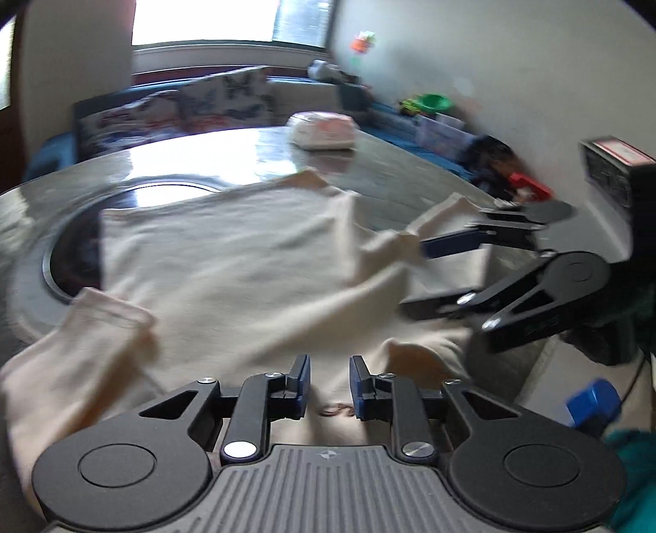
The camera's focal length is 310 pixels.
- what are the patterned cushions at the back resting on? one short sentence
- The patterned cushions are on the blue sofa.
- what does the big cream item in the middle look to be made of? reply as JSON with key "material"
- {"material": "fabric"}
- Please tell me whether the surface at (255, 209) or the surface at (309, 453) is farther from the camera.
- The surface at (255, 209) is the farther one.
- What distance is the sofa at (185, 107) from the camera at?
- Around 142.2 cm.
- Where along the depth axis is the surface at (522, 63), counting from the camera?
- Maybe 134.3 cm.
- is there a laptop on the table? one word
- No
